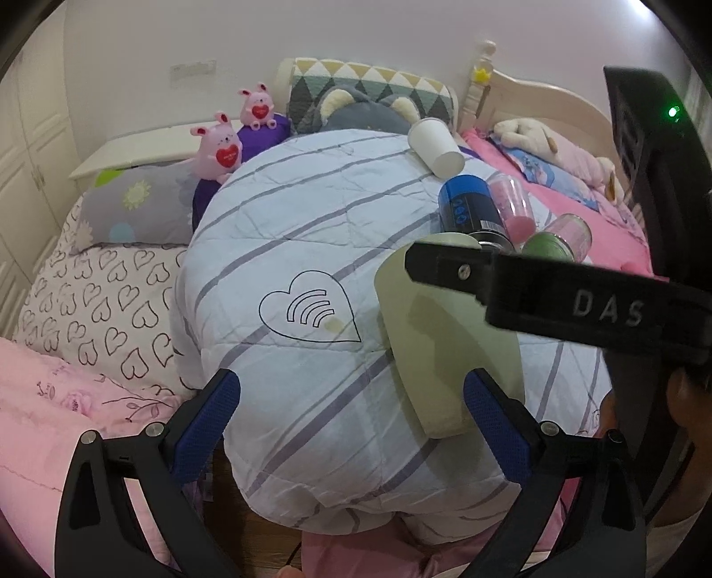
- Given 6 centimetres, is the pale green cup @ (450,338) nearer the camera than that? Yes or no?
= no
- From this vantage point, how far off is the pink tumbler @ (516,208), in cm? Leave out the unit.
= 25.5
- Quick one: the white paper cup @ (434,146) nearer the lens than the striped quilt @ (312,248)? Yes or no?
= no
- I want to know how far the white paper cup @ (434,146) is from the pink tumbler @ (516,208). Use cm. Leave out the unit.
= 15.7
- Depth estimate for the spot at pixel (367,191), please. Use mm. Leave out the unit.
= 300
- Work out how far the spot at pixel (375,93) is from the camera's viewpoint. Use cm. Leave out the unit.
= 83.3
